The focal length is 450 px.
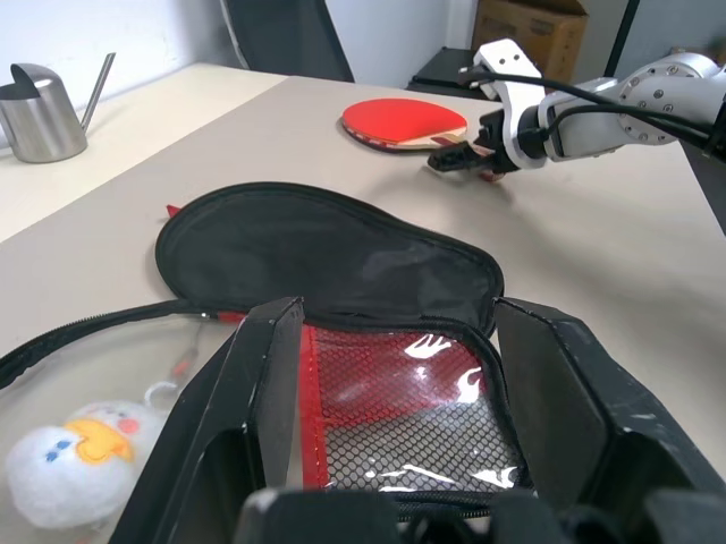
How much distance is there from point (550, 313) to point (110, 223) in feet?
1.400

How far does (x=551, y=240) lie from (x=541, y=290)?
7.5 centimetres

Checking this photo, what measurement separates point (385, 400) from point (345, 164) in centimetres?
33.6

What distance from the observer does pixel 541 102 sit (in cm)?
38.2

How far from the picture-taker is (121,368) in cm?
27.6

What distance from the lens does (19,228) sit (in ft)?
1.333

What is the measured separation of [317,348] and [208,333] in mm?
85

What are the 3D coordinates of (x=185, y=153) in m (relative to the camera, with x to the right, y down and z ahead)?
(-0.209, -0.148, 0.537)

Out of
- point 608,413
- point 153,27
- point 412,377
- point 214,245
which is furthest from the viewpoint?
point 153,27

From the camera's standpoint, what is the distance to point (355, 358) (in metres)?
0.264

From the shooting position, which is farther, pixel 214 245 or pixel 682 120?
pixel 214 245

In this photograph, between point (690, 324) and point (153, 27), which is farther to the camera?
point (153, 27)

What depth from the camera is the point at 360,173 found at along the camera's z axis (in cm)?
49.8

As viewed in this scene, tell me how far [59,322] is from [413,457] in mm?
256

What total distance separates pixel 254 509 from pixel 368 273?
292mm

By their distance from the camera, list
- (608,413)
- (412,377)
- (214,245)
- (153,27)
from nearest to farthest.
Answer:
(608,413)
(412,377)
(214,245)
(153,27)

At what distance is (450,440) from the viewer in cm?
23.4

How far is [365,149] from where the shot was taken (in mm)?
553

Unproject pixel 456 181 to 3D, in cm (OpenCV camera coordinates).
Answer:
(10.5, -10.2, 48.3)

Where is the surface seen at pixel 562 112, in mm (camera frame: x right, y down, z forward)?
(165, -134, 362)

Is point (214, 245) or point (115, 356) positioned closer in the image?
point (115, 356)

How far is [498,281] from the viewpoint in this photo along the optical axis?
1.111ft

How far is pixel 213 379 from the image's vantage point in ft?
0.223
